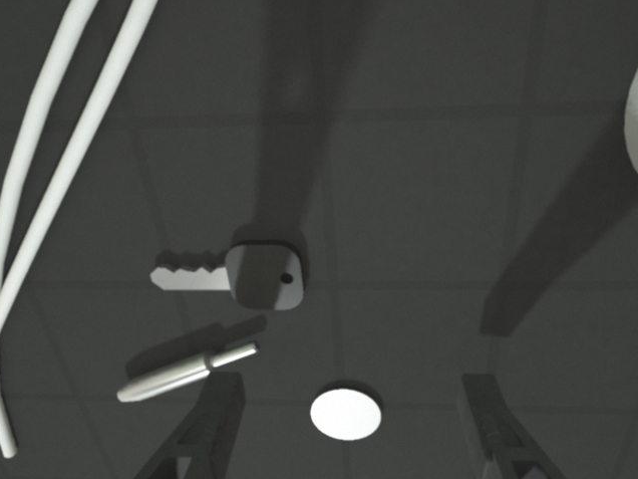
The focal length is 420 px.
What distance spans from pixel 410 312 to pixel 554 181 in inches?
2.18

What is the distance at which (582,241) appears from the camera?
111 millimetres

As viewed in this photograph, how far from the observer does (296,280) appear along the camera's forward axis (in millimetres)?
126

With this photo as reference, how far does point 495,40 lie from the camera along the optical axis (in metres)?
0.093

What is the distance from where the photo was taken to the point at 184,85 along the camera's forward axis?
0.108 metres

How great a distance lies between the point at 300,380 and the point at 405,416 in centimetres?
4.0

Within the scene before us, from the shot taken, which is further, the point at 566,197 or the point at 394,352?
the point at 394,352

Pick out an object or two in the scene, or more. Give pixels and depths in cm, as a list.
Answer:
- coin (346, 412): 15.0 cm
- plug (182, 373): 14.3 cm
- key (246, 275): 12.7 cm

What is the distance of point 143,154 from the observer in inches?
4.65

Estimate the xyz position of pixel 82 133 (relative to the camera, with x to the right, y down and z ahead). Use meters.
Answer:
(-0.061, -0.027, 0.113)

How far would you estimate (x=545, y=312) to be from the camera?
123 mm

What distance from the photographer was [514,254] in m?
0.116

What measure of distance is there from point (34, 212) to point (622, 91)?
162 mm

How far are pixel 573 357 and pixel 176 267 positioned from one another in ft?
0.421

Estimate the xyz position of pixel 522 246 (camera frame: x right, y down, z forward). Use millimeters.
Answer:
(57, 2, 115)

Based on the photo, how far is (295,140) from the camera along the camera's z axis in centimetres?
11.0
